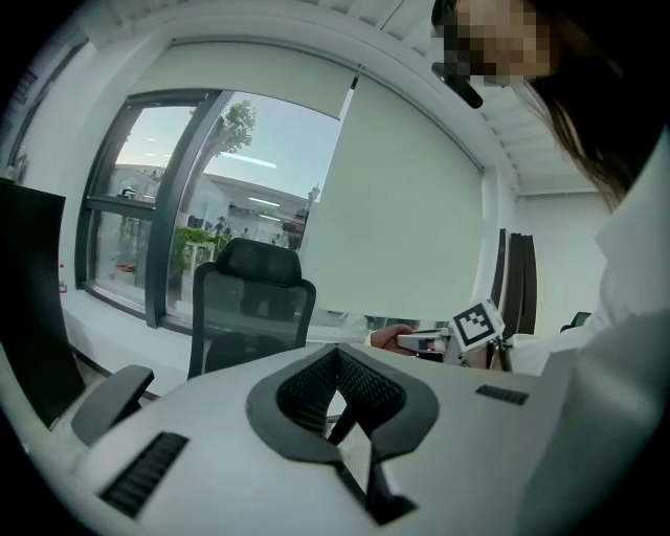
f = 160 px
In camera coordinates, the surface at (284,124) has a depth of 73.0 centimetres.
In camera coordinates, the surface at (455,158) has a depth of 115.2 centimetres.
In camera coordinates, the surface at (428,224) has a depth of 107.2 centimetres.
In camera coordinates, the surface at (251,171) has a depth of 74.2 centimetres.
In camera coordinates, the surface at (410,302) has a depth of 108.8 centimetres.
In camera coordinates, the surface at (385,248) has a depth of 96.8 centimetres.
